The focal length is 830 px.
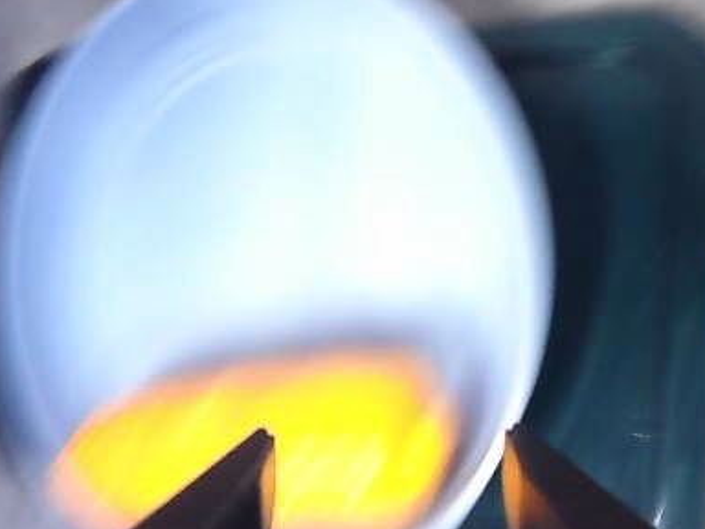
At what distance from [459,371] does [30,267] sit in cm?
16.2

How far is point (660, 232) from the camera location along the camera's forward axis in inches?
8.51

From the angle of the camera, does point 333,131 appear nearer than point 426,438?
No

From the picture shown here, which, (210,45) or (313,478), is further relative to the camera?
(210,45)

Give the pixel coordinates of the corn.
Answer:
[336, 438]

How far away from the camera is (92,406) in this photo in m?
0.293

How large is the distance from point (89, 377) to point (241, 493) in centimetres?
21.1

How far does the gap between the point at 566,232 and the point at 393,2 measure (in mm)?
78

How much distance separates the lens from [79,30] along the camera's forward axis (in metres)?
0.331

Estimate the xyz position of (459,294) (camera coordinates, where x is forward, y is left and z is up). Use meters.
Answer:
(0.235, -0.031, -0.009)

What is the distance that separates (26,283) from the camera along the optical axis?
0.298m

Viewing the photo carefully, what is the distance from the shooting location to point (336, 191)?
262mm

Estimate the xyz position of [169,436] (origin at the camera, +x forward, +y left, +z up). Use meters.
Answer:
(0.238, 0.052, -0.049)

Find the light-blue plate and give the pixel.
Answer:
(265, 147)

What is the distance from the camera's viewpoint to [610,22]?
22.5 centimetres

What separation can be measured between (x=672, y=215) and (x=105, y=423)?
0.178 meters

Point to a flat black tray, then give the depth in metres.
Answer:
(630, 278), 0.220 metres

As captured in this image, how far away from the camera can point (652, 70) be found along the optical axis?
21.9 centimetres

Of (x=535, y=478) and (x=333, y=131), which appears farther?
(x=333, y=131)

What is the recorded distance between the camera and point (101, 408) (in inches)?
11.51
